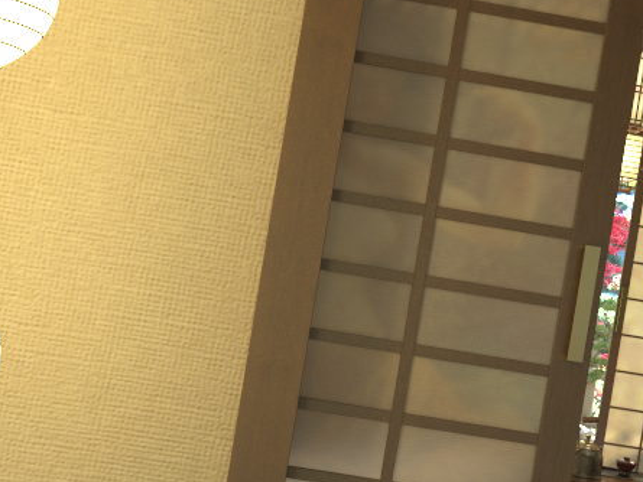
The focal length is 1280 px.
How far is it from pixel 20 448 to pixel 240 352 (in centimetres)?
58

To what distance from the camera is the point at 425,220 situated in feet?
10.8

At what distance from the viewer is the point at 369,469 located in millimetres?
3287

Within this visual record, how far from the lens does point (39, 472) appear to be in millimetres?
3150

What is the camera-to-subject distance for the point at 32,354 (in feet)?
10.4

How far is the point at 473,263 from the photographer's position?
130 inches

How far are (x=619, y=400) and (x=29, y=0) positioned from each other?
690 centimetres

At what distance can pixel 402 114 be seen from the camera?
330cm

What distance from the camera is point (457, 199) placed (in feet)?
10.8

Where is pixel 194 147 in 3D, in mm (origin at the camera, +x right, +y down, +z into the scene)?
(-310, -228, 3166)

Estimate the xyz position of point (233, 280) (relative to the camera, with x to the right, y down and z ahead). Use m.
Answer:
(-0.22, 0.10, 3.16)

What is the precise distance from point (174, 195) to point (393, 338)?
668 millimetres

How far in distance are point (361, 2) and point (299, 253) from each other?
629 mm

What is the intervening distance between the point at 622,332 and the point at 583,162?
5.56 metres

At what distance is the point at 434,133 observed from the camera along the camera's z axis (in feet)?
10.8

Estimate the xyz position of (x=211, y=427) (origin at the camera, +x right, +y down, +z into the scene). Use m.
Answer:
(-0.27, 0.46, 3.16)

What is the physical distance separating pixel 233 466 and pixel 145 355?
35 centimetres

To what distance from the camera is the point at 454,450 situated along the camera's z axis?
329cm
